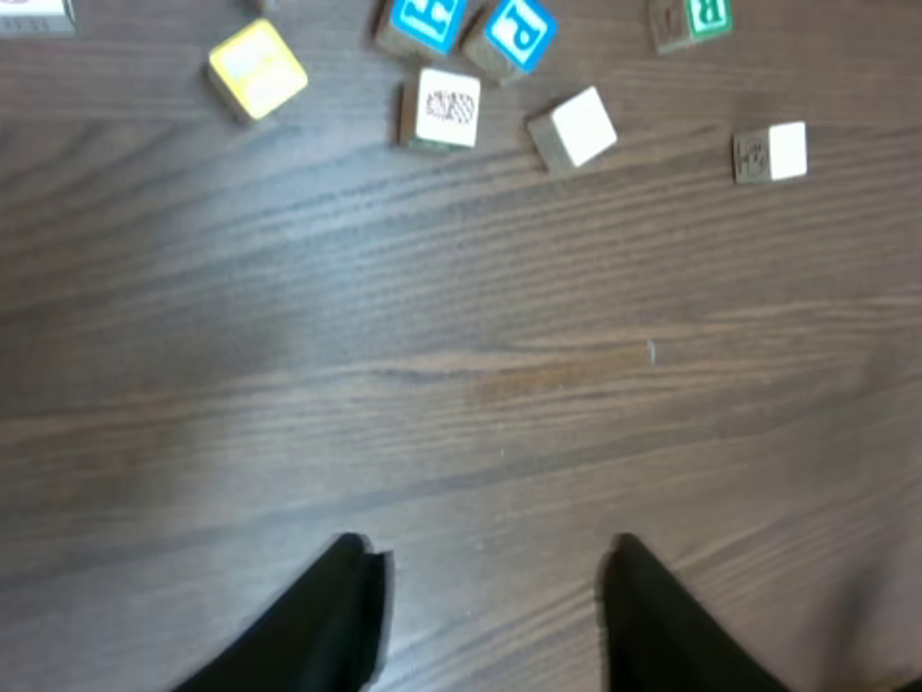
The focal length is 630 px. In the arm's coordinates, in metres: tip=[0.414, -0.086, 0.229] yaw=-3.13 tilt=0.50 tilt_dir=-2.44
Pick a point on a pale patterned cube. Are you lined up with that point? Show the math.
Pale patterned cube: at (575, 131)
Going straight down, the gripper lands at: (286, 351)
Gap right in the image ~ 0.142 m
Gap up in the image ~ 0.111 m
Image right, in the arm's axes = (cos(yaw), sin(yaw)) = (cos(-3.13), sin(-3.13)) = (-1.000, -0.012)
Image up, in the arm's axes = (-sin(yaw), cos(yaw)) = (0.012, -1.000)
Move = gap right * image right + gap up * image up = 0.142 * (-1.000, -0.012) + 0.111 * (0.012, -1.000) = (-0.141, -0.113) m
Target = tip + move = (0.414, -0.086) + (-0.141, -0.113) = (0.273, -0.199) m
Length of the move = sqrt((-0.141)**2 + (-0.113)**2) = 0.181 m
Lined up (within 0.02 m)? 0.181 >= 0.02, so no
